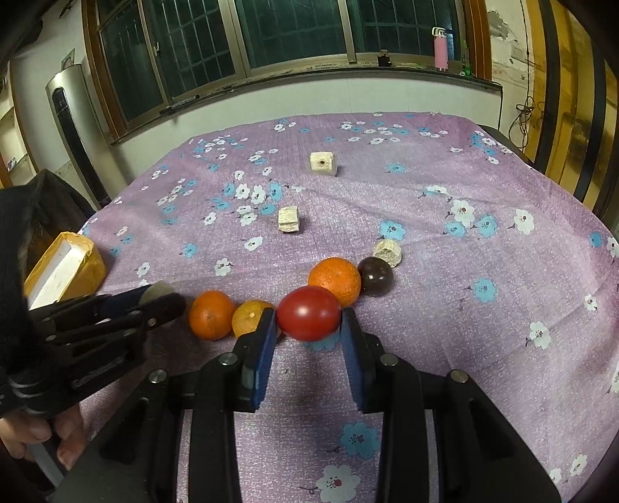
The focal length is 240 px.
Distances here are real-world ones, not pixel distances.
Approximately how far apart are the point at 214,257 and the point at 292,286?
83 mm

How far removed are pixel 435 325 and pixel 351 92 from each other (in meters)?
1.127

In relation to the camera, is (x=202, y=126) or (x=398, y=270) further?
(x=202, y=126)

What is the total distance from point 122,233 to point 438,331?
16.02 inches

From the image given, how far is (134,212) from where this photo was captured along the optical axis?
12.56 inches

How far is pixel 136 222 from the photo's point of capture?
0.972ft

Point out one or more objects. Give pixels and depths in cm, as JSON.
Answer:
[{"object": "red tomato", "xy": [308, 319], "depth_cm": 10.4}]

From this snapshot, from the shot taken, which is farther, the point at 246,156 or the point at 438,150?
the point at 246,156

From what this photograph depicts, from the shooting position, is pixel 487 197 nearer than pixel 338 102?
Yes

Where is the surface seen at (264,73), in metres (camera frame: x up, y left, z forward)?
(0.978, 0.226, 0.994)

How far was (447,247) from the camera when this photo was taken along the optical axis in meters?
0.170

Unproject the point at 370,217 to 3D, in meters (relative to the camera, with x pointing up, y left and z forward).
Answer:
(0.033, -0.056, 0.203)

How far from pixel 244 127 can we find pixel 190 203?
34.9cm

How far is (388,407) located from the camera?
5.5 centimetres

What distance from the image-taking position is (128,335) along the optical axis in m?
0.094

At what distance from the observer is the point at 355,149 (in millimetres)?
320

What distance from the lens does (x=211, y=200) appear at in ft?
0.927

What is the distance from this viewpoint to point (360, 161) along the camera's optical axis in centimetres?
28.8
